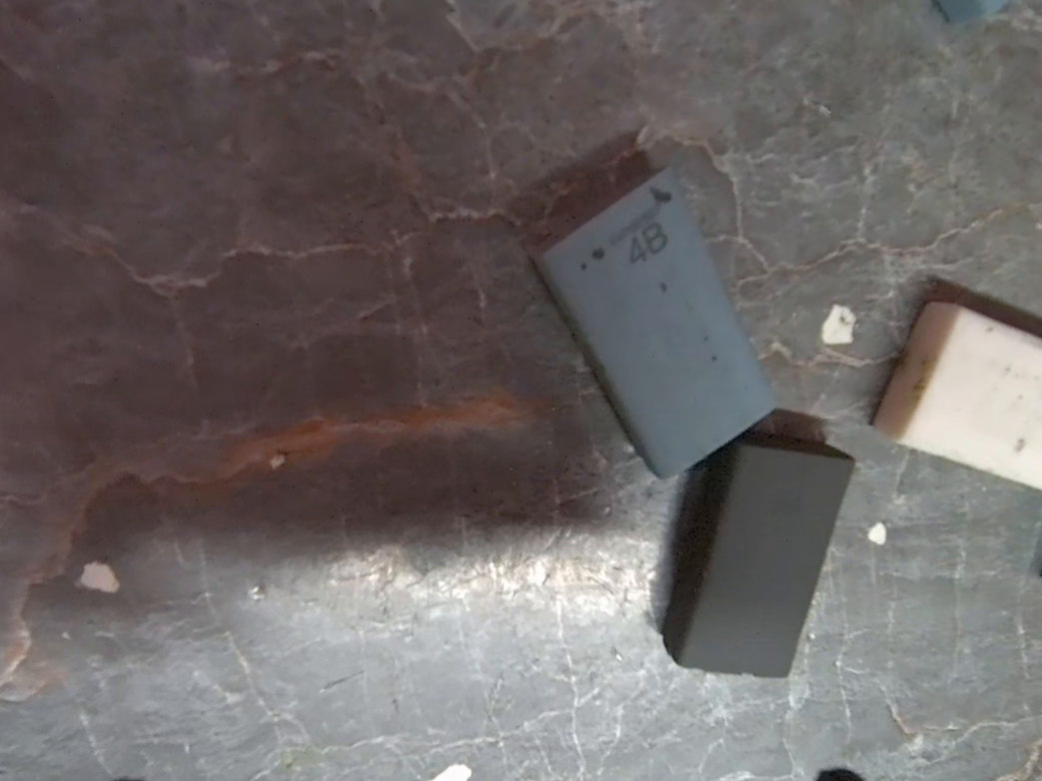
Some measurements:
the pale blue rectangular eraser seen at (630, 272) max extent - 44 millimeters
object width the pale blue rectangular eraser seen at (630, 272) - 25 millimeters
